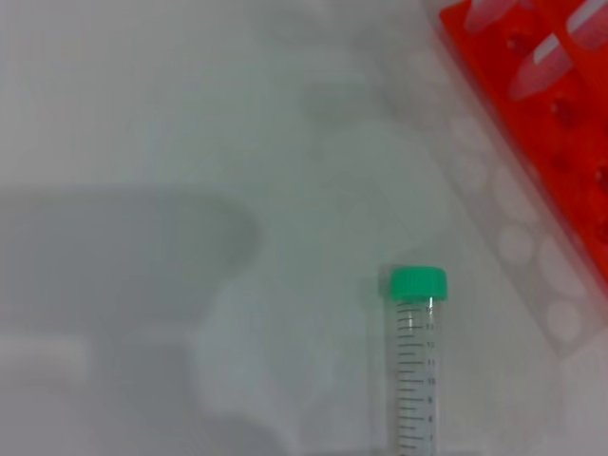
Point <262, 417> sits 8.1 inches from the camera.
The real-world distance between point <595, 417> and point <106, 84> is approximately 9.3 inches.
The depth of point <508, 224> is 9.9 inches.
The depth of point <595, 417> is 9.4 inches.
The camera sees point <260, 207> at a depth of 8.8 inches.
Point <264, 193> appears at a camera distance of 8.9 inches.
